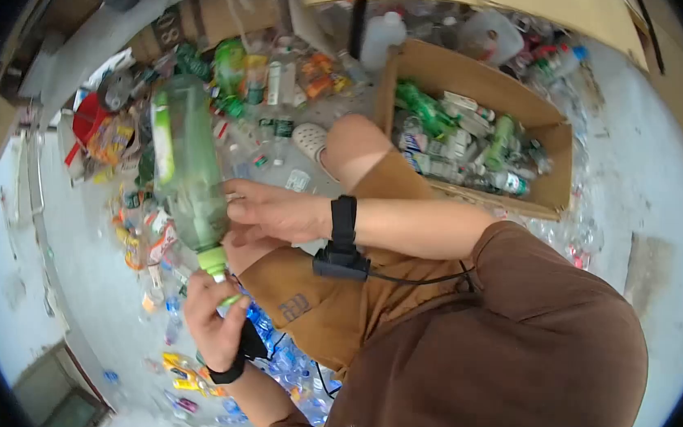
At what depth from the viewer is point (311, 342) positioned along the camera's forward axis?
0.38m

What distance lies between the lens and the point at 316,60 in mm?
689

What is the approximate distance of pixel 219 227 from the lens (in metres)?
0.26

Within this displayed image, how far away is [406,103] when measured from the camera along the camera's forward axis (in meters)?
0.66

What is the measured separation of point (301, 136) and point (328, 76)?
224 mm

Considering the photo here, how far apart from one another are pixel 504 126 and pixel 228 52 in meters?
0.94

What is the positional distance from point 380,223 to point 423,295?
0.17 m

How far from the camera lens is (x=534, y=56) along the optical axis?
26.90 inches

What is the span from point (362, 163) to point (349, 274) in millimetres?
174

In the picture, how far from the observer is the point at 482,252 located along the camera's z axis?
247mm

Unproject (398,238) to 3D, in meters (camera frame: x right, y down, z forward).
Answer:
(0.067, 0.029, 0.288)

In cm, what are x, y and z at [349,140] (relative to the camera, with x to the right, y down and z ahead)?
(1.2, -11.4, 38.2)

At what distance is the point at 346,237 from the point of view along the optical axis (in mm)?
288

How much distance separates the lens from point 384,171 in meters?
0.38

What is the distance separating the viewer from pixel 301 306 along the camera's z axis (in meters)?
0.39

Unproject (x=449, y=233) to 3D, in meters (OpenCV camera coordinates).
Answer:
(0.129, 0.025, 0.281)

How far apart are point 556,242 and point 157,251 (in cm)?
175.7

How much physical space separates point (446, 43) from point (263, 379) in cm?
99.6
